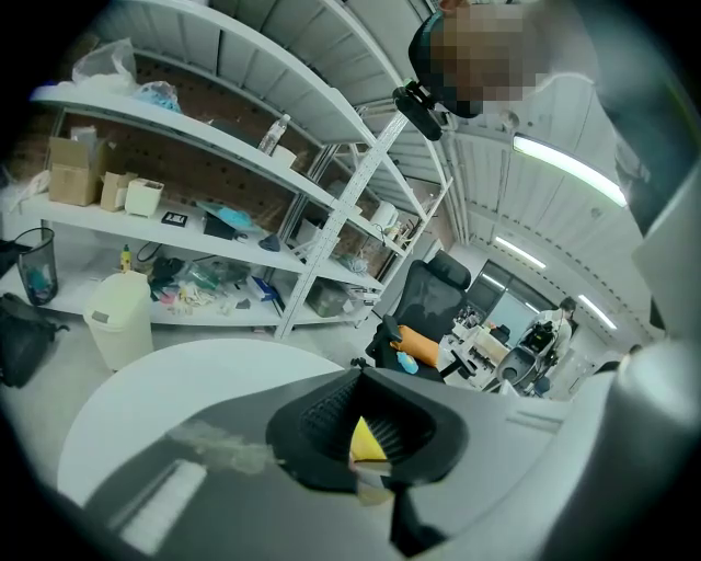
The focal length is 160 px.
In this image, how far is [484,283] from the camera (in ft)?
12.18

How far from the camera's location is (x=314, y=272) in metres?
0.99

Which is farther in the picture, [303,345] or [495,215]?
[495,215]

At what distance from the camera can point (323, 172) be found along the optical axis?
1.20 m

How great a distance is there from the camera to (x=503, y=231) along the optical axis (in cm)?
256.7

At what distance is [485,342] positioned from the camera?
1.71 meters

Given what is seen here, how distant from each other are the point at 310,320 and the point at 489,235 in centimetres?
422.2

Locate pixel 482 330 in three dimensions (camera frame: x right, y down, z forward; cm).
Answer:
(169.3, 61.2, 179.5)

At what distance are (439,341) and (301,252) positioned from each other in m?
1.12

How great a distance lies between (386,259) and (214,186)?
222.3 cm

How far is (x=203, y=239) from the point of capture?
0.54 meters

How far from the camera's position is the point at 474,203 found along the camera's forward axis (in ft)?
8.34

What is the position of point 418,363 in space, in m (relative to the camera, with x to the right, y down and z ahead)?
(0.397, 0.481, 0.901)

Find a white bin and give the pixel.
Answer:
(115, 319)

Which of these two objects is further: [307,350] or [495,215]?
[495,215]

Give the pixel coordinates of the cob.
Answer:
(367, 438)

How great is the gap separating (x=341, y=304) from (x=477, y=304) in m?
4.18

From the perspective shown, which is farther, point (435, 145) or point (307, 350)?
point (435, 145)

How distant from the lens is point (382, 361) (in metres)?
0.77
